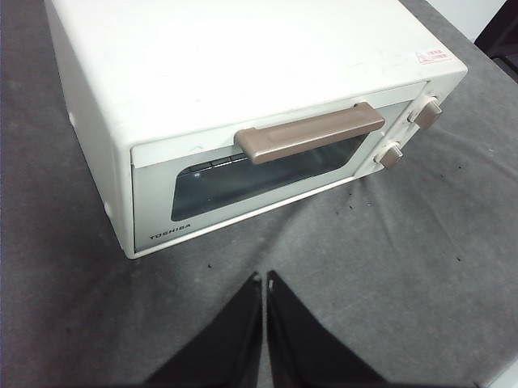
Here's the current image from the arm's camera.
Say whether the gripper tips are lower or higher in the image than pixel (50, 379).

higher

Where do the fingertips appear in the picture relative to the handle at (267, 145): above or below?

below

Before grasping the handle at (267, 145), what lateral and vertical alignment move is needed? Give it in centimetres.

0.2 right, then 1.2 up

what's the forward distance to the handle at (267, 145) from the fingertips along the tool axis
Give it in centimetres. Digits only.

14.8

